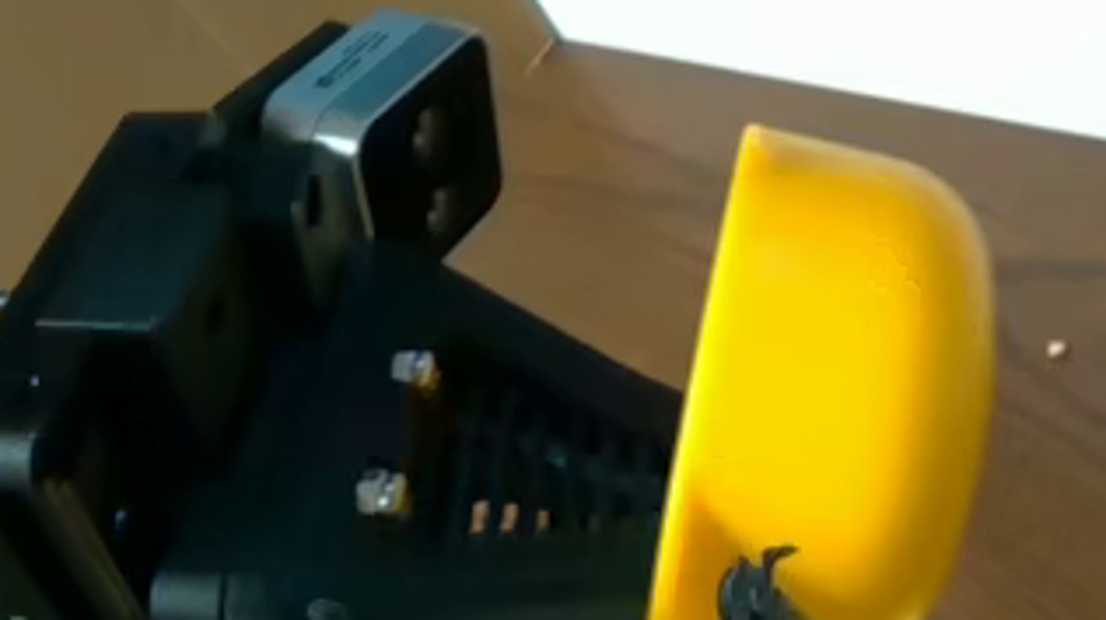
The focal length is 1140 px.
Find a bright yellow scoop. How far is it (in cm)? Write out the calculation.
Location: (838, 390)
Edge pixels: (666, 524), (943, 582)
Apparent size = sqrt((943 - 666)**2 + (582 - 524)**2) = 283 px
True size ~ 2.9 cm
Distance = focal length * true size / apparent size = 1140 * 2.9 / 283 = 11.7 cm
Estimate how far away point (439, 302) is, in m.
0.158
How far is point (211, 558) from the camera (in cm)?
12.8
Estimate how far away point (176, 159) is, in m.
0.147
